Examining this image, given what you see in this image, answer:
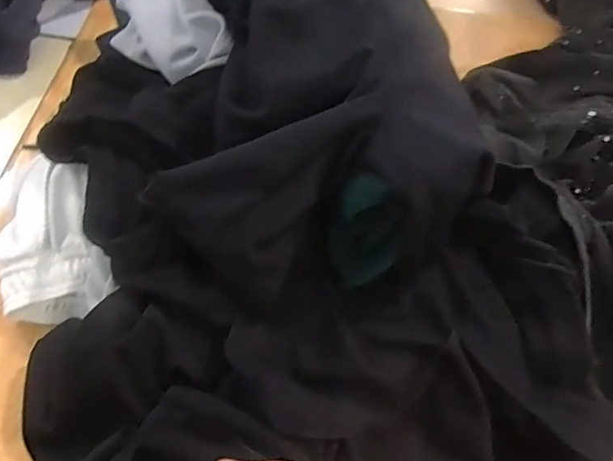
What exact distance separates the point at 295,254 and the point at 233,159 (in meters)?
0.089

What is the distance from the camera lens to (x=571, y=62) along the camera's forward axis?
648mm

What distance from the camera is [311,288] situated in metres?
0.406

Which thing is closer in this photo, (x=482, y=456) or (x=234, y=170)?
(x=234, y=170)

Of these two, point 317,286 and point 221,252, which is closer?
point 221,252

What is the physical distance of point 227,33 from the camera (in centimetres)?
43.0

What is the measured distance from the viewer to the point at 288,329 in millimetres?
407

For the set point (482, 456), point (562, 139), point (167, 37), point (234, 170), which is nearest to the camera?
point (234, 170)

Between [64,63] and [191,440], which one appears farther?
[64,63]

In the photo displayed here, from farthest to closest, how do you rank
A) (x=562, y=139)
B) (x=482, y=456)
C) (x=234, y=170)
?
(x=562, y=139)
(x=482, y=456)
(x=234, y=170)

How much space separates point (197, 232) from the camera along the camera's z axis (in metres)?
0.367

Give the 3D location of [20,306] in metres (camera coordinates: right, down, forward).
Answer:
(-0.252, 0.067, 0.429)

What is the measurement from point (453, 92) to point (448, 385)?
23.0cm

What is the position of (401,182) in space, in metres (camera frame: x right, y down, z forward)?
(0.062, -0.032, 0.340)

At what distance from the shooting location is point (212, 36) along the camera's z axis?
44.0 centimetres

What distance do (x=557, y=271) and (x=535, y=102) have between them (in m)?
0.321

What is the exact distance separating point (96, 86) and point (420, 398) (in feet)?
1.306

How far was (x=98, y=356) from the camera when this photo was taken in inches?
15.41

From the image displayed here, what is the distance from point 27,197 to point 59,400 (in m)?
0.181

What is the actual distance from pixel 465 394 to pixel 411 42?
0.921ft

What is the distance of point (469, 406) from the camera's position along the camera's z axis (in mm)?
400

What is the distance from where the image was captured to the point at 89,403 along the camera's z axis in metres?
0.385

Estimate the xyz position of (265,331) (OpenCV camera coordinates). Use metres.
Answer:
(-0.033, 0.080, 0.403)
